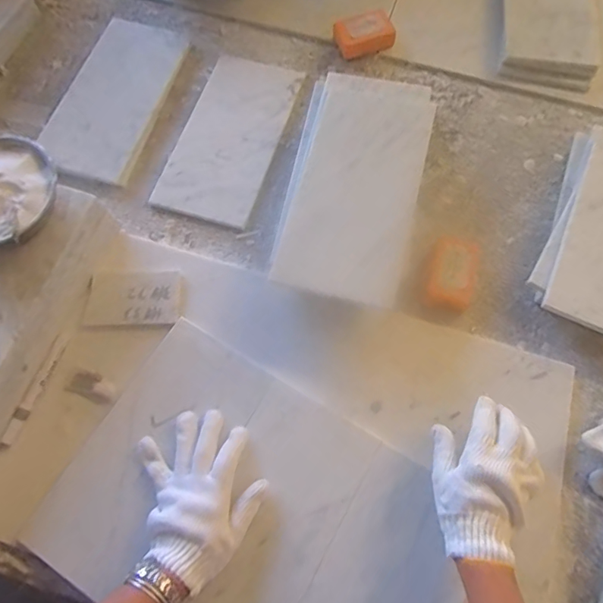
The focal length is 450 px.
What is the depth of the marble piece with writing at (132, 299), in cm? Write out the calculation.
Edges: (86, 303), (182, 300)
Real size ≈ 13.0 cm
Size in the image = √((182 - 86)² + (303 - 300)²) = 96 px
Distance from the camera = focal length × real size / size in the image = 450 × 13.0 / 96 = 60.9 cm
